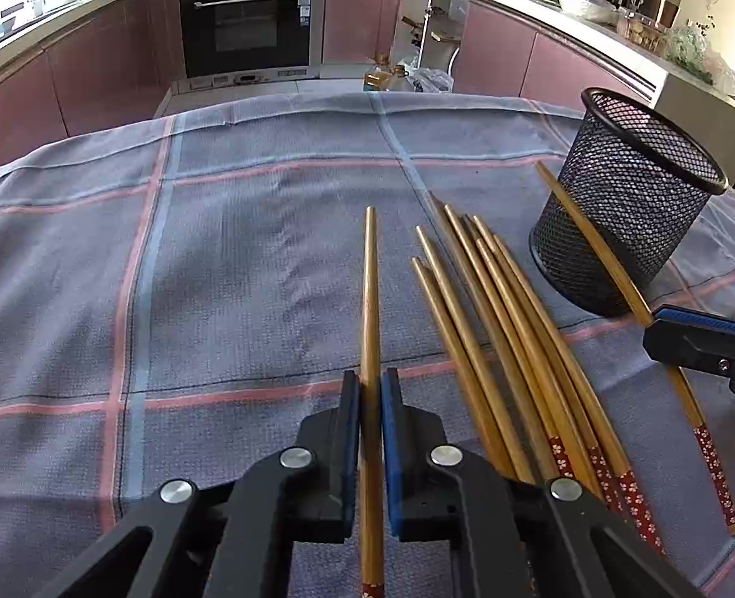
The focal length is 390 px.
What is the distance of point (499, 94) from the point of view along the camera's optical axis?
1.01m

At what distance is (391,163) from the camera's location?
252 mm

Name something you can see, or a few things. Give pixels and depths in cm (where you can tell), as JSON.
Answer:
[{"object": "single bamboo chopstick", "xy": [369, 303]}, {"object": "blue-grey checked cloth", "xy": [238, 265], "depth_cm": 18.4}, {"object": "black built-in oven", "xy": [248, 22], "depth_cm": 171.2}]

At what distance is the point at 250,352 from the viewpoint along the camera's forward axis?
15.6cm

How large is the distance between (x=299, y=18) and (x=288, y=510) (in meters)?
2.39

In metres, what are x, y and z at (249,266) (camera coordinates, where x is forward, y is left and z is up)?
(0.184, 0.058, 0.016)

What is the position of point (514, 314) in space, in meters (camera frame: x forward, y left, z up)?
(0.174, -0.069, -0.008)

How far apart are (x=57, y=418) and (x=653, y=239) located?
28.1 cm

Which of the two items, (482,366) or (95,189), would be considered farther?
(95,189)

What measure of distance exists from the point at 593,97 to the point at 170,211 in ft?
0.81

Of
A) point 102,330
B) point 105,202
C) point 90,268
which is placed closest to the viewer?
point 102,330

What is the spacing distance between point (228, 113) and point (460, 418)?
0.27m

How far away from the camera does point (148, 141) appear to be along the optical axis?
0.25 meters

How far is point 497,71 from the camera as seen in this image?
3.223 feet

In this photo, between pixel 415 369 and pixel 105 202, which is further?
pixel 105 202

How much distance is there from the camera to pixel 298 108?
276mm

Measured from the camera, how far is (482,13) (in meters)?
0.96

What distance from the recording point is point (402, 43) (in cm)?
171.4
